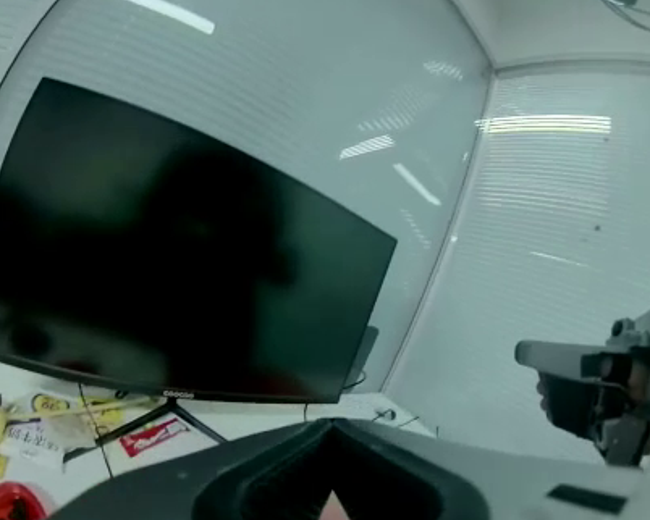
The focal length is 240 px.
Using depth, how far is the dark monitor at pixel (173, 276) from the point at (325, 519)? 42 cm
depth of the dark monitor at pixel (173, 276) 28 cm
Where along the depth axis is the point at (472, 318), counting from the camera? 72 cm
